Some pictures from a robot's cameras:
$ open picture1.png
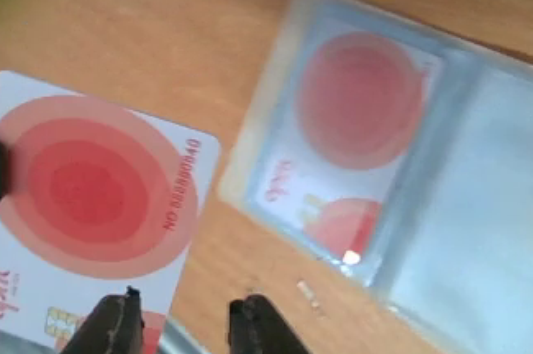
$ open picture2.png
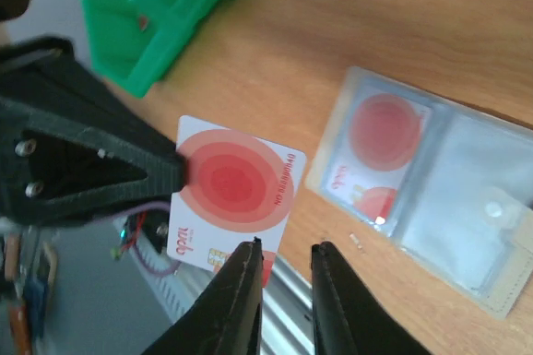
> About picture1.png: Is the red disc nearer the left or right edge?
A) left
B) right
B)
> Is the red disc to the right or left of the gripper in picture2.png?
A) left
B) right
B)
